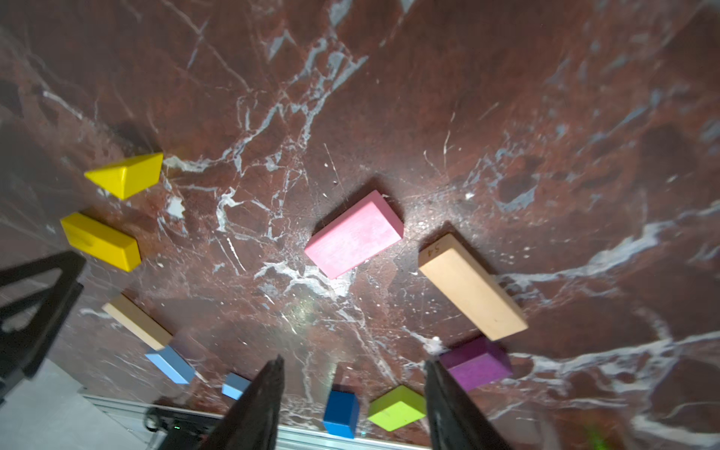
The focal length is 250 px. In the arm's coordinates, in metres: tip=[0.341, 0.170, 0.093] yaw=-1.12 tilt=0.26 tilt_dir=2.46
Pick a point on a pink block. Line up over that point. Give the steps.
Pink block: at (368, 227)
Going straight down, the gripper lands at: (384, 246)
Offset right in the picture ≈ -0.010 m
Offset up in the picture ≈ 0.012 m
Picture right, in the arm's axes = (cos(yaw), sin(yaw)) = (cos(-1.12), sin(-1.12)) = (0.436, -0.900)
Picture up, in the arm's axes = (-sin(yaw), cos(yaw)) = (0.900, 0.436)
Move = offset right × picture right + offset up × picture up = -0.010 × (0.436, -0.900) + 0.012 × (0.900, 0.436) = (0.006, 0.014) m
New position = tip + move = (0.341, 0.170) + (0.006, 0.014) = (0.347, 0.184) m
Length of the move = √(0.006² + 0.014²) = 0.015 m
Lined up to begin with (within 0.02 m)? 0.015 < 0.02, so yes
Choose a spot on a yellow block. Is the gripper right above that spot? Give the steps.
Yellow block: at (93, 238)
Going straight down, the gripper lands at: (384, 246)
Offset right in the picture ≈ -0.261 m
Offset up in the picture ≈ -0.040 m, after correcting for the viewing angle (in raw pixels, the point is above the landing spot)
Picture right, in the arm's axes = (cos(yaw), sin(yaw)) = (cos(-1.12), sin(-1.12)) = (0.436, -0.900)
Picture up, in the arm's axes = (-sin(yaw), cos(yaw)) = (0.900, 0.436)
Move = offset right × picture right + offset up × picture up = -0.261 × (0.436, -0.900) + (-0.040) × (0.900, 0.436) = (-0.150, 0.217) m
New position = tip + move = (0.341, 0.170) + (-0.150, 0.217) = (0.191, 0.387) m
Length of the move = √((-0.150)² + 0.217²) = 0.264 m
Lined up (within 0.02 m)? 0.264 ≥ 0.02, so no
